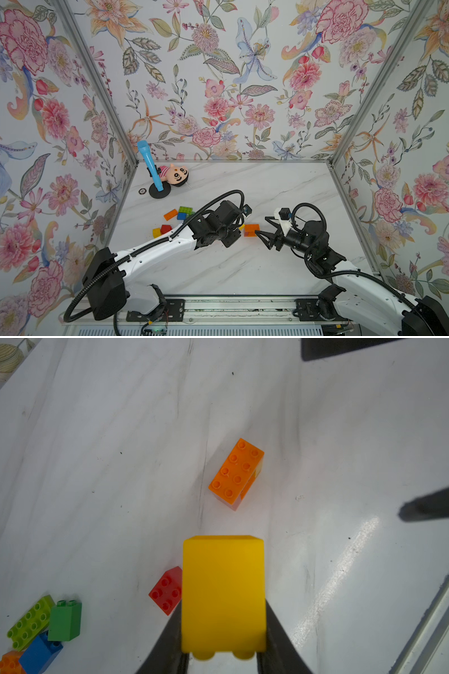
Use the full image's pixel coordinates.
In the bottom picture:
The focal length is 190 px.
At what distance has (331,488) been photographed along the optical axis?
24.2cm

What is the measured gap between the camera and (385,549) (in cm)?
22.5

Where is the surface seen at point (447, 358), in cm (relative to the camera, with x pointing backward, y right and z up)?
(-24.7, 29.6, 18.3)

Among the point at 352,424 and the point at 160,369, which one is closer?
the point at 352,424

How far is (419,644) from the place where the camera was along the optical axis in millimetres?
209

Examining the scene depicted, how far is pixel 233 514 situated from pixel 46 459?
0.31 meters

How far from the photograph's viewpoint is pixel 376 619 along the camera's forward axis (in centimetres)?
21.6

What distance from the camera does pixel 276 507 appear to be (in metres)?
0.25

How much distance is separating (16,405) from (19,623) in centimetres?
33.3

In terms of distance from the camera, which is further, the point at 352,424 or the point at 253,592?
the point at 352,424

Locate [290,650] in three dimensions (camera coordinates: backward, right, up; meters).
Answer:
(-0.064, 0.022, -0.045)

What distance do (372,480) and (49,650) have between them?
1.495ft

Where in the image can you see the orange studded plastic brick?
(236, 470)

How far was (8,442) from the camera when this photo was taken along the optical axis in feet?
1.03

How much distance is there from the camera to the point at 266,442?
0.26m

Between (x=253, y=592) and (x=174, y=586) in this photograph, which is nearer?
(x=253, y=592)

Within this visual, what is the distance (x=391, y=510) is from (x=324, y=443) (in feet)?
0.36

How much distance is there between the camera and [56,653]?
0.25 m
